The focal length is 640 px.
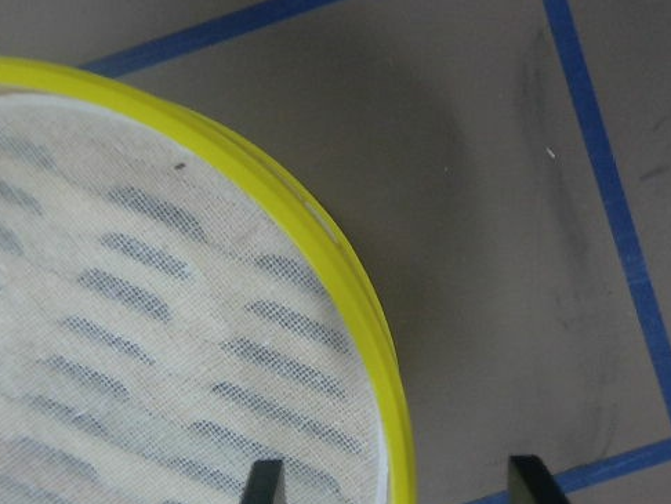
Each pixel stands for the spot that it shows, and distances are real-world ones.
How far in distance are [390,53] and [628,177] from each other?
117 mm

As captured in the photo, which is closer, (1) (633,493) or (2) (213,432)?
(2) (213,432)

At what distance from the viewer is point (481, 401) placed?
0.930 feet

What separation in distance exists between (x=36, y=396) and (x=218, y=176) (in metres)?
0.089

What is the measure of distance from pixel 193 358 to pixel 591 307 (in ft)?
0.581

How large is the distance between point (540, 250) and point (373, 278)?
0.074 meters

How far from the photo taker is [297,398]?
19.4 cm

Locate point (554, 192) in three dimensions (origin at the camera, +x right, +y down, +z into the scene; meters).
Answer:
(0.095, -0.026, 0.276)

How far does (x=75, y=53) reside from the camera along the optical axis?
280mm

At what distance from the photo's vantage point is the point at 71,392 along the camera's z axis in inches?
7.76

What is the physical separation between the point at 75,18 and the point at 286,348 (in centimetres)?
18.4

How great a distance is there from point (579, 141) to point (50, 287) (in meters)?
0.216

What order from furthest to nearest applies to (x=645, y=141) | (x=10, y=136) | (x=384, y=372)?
(x=645, y=141)
(x=10, y=136)
(x=384, y=372)

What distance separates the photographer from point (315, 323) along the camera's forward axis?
191 millimetres

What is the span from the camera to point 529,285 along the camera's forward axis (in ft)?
0.916

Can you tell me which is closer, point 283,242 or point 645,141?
point 283,242

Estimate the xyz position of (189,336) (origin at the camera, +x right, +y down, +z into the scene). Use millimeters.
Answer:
(-44, 25, 194)

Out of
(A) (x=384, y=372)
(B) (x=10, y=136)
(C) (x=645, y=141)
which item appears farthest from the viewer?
(C) (x=645, y=141)

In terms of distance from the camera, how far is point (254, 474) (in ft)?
0.465

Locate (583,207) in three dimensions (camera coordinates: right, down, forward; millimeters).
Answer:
(108, -19, 276)

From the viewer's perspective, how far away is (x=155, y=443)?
7.78 inches

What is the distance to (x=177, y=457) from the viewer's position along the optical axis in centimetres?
19.8

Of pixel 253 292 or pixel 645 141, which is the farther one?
pixel 645 141
